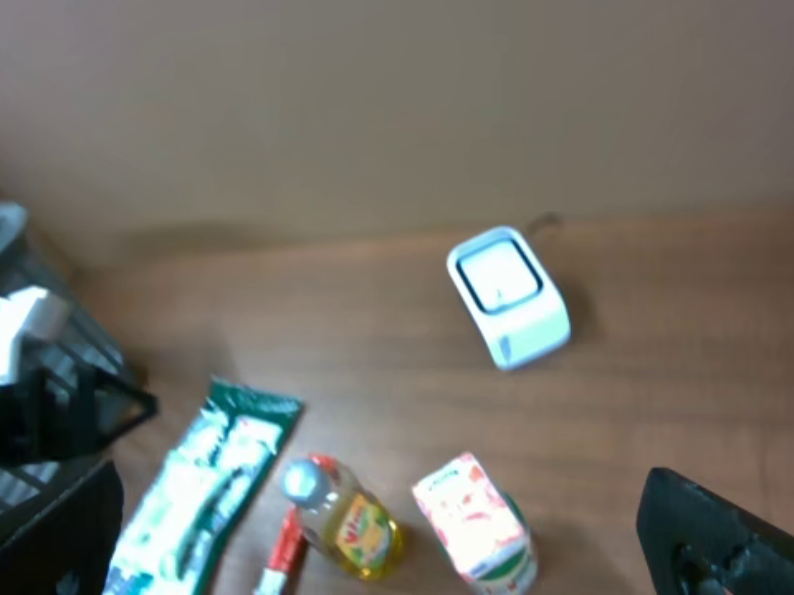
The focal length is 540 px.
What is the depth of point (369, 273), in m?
0.76
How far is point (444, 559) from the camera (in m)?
0.47
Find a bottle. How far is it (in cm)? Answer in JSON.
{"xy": [349, 528], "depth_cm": 41.6}
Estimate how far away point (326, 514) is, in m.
0.40
